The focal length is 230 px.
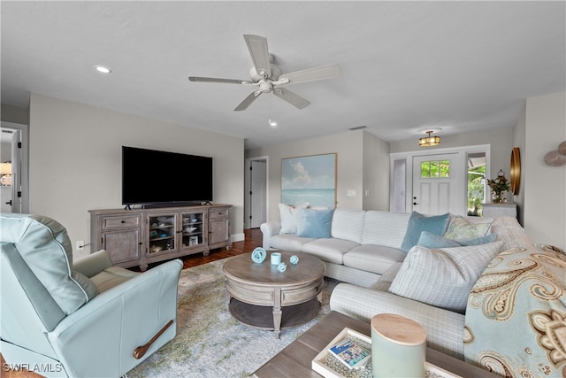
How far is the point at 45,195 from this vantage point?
114 inches

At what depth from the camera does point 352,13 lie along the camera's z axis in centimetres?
150

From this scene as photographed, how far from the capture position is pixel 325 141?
5.16m

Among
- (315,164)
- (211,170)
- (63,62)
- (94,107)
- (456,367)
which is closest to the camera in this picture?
(456,367)

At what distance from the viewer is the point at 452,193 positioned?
4.88 m

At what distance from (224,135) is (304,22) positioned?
11.6 ft

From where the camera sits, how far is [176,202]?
3898 millimetres

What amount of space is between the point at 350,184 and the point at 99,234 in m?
4.27

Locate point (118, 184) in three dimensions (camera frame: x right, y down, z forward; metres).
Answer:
(-2.49, -0.07, 3.48)

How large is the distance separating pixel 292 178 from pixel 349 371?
503 cm

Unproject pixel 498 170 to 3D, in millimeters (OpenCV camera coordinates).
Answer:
(4137, -357, 4402)

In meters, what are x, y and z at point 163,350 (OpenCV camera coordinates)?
(-0.85, 1.15, 1.63)

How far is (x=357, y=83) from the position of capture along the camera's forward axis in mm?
2516

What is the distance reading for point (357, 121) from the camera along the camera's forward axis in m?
3.98

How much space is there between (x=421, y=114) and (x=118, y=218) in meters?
4.64

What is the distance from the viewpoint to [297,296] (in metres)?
1.81

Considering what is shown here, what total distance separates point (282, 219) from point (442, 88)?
8.59ft

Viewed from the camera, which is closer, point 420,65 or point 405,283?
point 405,283

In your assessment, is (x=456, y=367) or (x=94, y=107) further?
(x=94, y=107)

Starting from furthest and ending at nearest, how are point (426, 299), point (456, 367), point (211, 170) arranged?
point (211, 170) > point (426, 299) > point (456, 367)

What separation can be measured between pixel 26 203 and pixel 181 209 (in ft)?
6.39

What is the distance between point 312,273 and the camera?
196cm

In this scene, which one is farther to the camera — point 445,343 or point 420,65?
point 420,65
